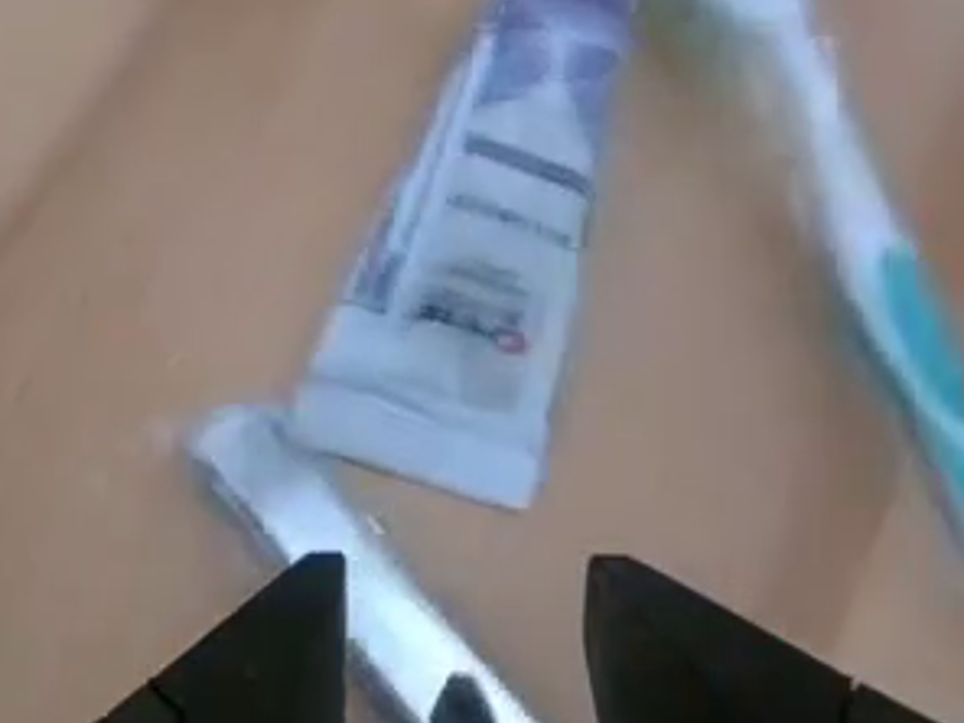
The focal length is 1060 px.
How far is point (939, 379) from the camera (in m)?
0.160
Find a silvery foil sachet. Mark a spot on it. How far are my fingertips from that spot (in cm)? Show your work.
Where the fingertips would meet: at (474, 611), depth: about 11.0 cm
Silvery foil sachet: at (385, 659), depth: about 13.9 cm
Ahead = object depth - fingertip depth = 13.9 - 11.0 = 2.9 cm
Right of the fingertips: about -0.9 cm
Down from the fingertips: about 1.1 cm
Distance = sqrt(ahead^2 + right^2 + down^2) = sqrt(2.9^2 + (-0.9)^2 + 1.1^2) = 3.2 cm
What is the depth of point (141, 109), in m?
0.156
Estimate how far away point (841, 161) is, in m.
0.161
